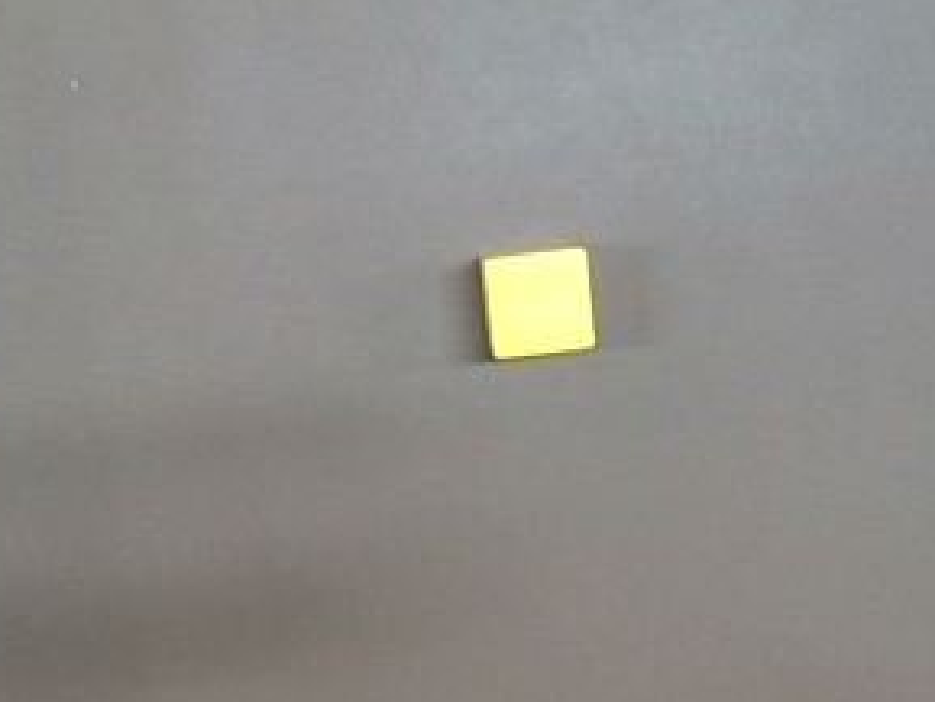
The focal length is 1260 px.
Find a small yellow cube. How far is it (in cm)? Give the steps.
Pixel: (538, 292)
Opposite edges: (488, 309), (590, 297)
Apparent size = √((590 − 488)² + (309 − 297)²) = 103 px
Physical size ≈ 5.2 cm
Depth = focal length × physical size ÷ apparent size = 1260 × 5.2 ÷ 103 = 63.6 cm
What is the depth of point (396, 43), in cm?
64.1
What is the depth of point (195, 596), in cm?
68.9
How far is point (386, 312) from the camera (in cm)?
66.3
